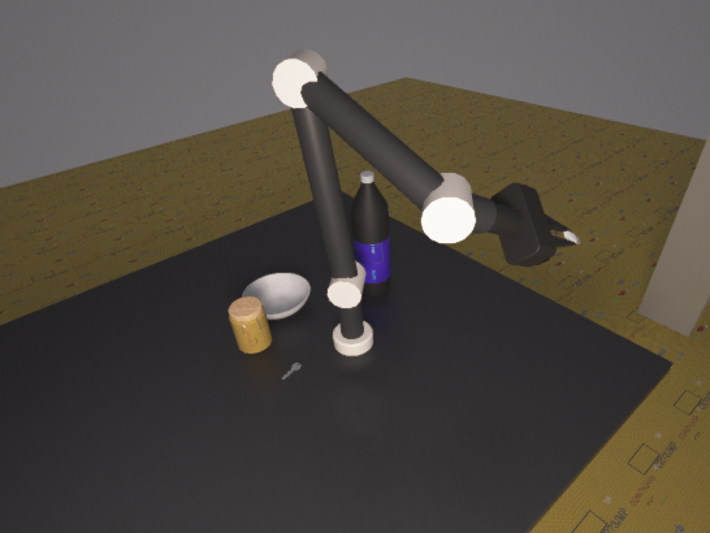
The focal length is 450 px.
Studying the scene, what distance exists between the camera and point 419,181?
0.583 m

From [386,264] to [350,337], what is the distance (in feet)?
0.745

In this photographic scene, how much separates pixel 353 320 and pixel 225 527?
428 millimetres

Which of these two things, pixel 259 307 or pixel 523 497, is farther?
pixel 259 307

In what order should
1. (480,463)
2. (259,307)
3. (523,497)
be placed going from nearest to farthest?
(523,497) < (480,463) < (259,307)

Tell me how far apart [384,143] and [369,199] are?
0.389 meters

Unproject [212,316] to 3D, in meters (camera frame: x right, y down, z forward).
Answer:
(-0.353, 0.124, 1.115)

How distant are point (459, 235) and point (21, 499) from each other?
0.843 metres

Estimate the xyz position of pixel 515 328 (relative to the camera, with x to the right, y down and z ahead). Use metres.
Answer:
(0.365, 0.140, 0.996)

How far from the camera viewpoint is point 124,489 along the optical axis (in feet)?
2.489

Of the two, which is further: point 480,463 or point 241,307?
point 241,307

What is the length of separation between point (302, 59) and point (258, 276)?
0.704 m

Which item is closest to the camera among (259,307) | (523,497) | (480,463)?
(523,497)

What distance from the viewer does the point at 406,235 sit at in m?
1.355

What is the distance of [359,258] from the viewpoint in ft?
3.542

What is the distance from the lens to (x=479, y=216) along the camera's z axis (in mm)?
593

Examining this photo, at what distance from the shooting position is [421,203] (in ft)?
1.928

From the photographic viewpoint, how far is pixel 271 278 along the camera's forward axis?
116.5cm

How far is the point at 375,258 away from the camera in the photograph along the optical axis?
1.064 metres

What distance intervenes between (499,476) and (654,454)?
4.347 feet

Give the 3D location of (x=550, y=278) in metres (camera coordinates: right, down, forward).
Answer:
(1.131, 0.071, 2.536)

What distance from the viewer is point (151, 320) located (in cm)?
112.2
